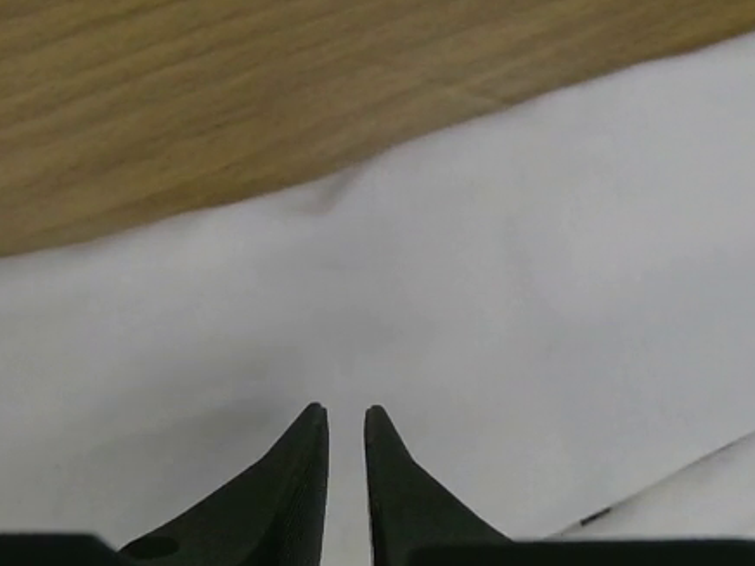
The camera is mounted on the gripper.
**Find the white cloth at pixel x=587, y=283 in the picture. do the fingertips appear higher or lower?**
In the picture, the fingertips appear lower than the white cloth at pixel x=587, y=283.

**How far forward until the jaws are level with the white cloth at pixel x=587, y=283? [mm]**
Approximately 59 millimetres.

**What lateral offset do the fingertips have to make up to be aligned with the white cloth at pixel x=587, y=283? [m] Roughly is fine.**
Should be 0.07 metres to the right.

